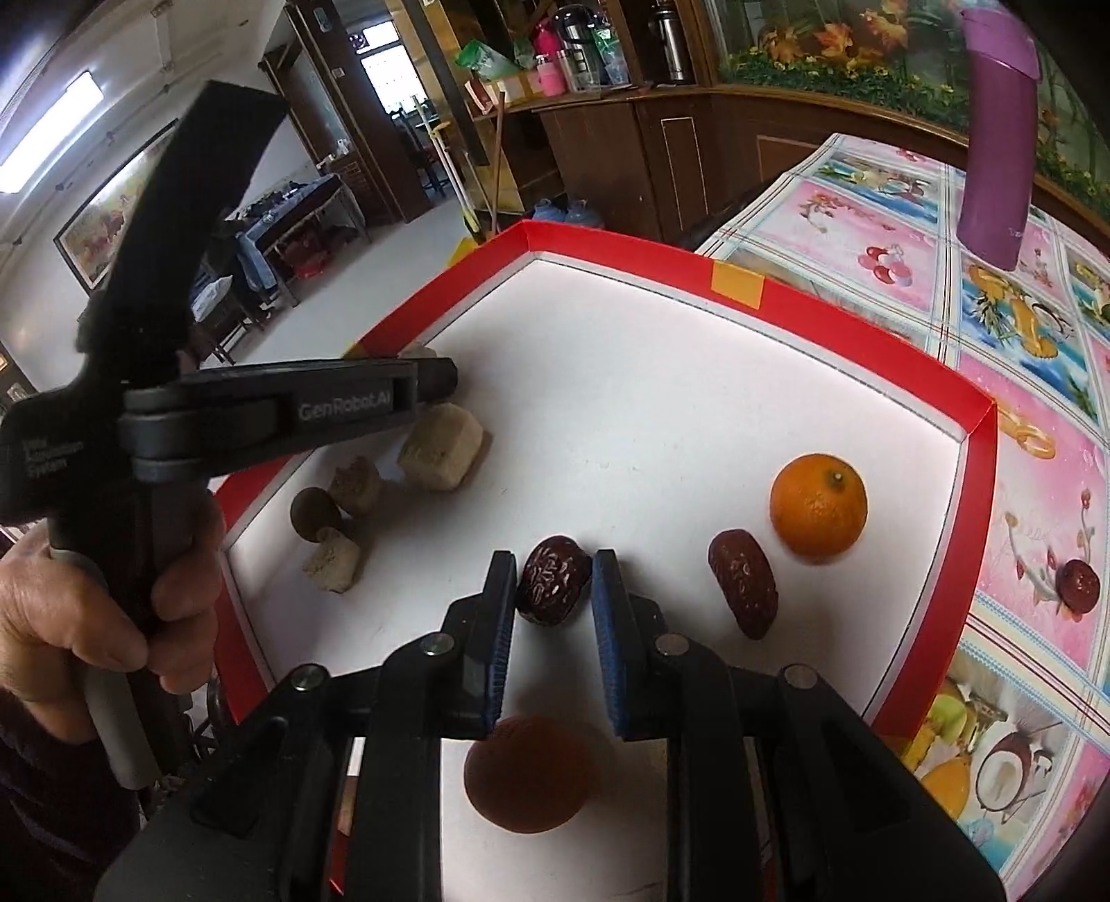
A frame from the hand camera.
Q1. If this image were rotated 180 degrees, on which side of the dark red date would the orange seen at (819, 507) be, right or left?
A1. left

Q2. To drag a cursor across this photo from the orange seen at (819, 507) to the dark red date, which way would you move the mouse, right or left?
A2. left

